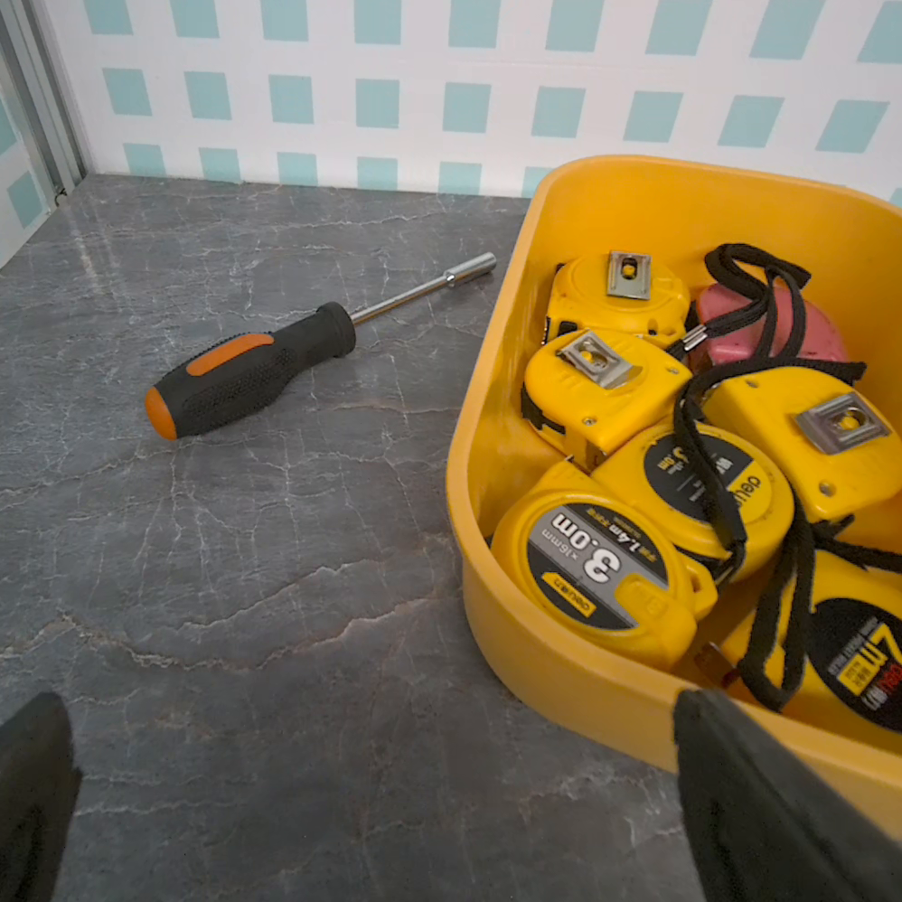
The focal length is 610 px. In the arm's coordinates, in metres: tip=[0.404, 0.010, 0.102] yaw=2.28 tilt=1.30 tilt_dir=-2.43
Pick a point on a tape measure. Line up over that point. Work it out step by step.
Tape measure: pixel (576, 546)
Going straight down, the gripper lands at: (369, 877)
Gap right in the picture ≈ 0.063 m
Gap up in the picture ≈ 0.067 m
Picture right, in the arm's axes = (cos(yaw), sin(yaw)) = (cos(2.28), sin(2.28)) = (-0.651, 0.759)
Picture up, in the arm's axes = (-sin(yaw), cos(yaw)) = (-0.759, -0.651)
Move = gap right * picture right + gap up * picture up = 0.063 * (-0.651, 0.759) + 0.067 * (-0.759, -0.651) = (-0.092, 0.004) m
Goal = tip + move = (0.404, 0.010) + (-0.092, 0.004) = (0.312, 0.014) m
Distance to move = sqrt((-0.092)^2 + 0.004^2) = 0.092 m
Lined up to begin with (within 0.02 m)? 0.092 >= 0.02, so no
